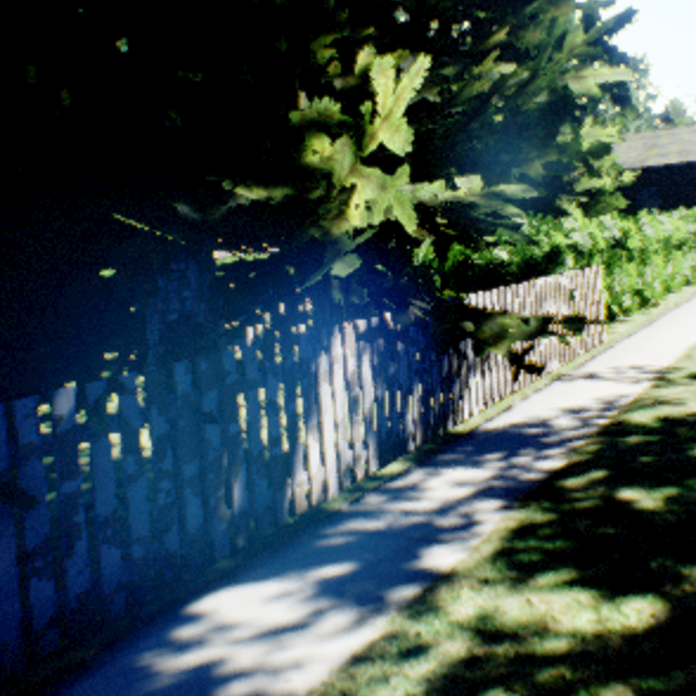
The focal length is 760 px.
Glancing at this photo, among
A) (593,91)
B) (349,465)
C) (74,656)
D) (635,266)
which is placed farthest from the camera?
(635,266)

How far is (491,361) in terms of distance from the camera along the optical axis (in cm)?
831

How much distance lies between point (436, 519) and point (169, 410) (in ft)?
5.99

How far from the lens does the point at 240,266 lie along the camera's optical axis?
570 cm

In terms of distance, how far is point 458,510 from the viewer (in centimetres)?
519

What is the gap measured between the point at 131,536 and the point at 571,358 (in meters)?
7.56

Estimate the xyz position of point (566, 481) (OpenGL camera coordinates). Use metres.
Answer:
(1.58, -0.93, -5.46)

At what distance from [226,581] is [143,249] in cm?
190

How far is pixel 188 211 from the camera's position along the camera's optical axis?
404cm

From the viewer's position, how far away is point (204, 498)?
5.85m

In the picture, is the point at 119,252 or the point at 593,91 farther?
the point at 593,91

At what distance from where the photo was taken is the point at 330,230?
11.9 feet

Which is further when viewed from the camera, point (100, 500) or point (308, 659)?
point (100, 500)

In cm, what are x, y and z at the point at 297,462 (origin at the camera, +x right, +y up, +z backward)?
(-33, -77, -558)

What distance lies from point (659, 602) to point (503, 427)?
11.7 feet

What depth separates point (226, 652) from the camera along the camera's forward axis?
3.79 metres

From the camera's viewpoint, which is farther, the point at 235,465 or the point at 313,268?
the point at 235,465

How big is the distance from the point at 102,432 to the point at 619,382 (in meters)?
6.19

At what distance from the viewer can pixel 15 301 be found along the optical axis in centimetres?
459

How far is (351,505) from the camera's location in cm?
555

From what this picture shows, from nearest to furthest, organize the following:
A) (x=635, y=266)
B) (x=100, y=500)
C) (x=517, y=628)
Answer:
1. (x=517, y=628)
2. (x=100, y=500)
3. (x=635, y=266)

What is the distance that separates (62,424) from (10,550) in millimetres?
592

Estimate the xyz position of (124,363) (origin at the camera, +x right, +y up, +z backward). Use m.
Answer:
(-1.77, -0.07, -6.46)
